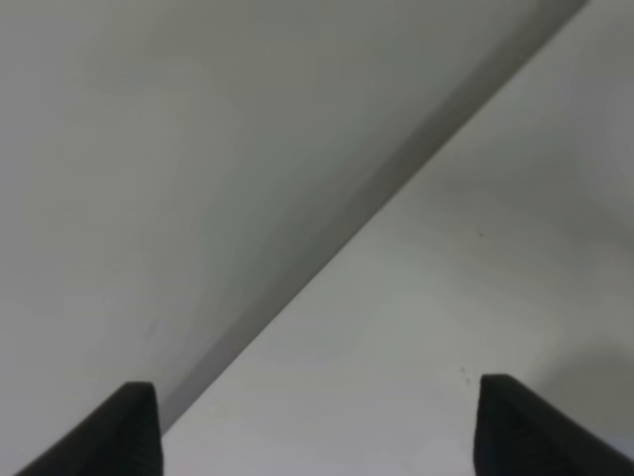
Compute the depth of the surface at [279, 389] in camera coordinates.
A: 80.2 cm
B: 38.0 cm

B

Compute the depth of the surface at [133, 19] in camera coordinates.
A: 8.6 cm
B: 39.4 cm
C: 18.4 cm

B

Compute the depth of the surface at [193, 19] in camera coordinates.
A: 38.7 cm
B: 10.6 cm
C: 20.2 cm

A

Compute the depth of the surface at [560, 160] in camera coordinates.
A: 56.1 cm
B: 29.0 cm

B

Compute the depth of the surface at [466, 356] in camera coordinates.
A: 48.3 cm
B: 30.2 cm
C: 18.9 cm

B

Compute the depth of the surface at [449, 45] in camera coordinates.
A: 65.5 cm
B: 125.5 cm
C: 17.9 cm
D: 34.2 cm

D

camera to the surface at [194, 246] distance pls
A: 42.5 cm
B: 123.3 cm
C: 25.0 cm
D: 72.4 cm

A

